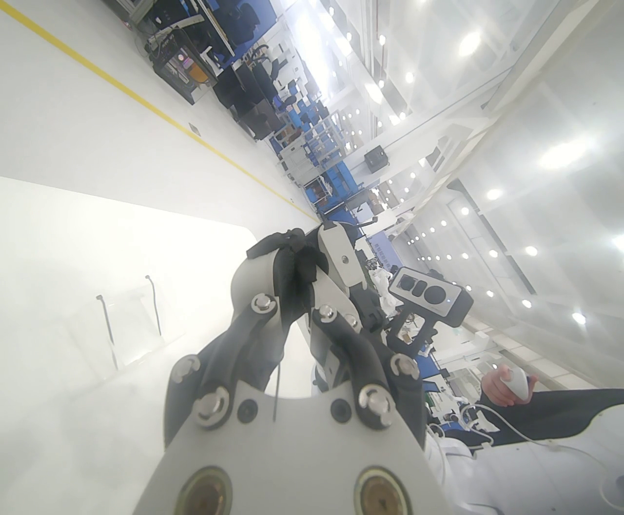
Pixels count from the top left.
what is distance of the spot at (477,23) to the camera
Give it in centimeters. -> 322.2 cm
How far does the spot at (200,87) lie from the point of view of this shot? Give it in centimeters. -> 260.3 cm
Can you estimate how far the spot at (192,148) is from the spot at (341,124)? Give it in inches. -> 194.8 in
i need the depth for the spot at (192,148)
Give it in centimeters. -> 219.9 cm
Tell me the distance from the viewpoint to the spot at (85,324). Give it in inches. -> 10.7 in
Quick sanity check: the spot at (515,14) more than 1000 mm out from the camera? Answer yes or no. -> yes
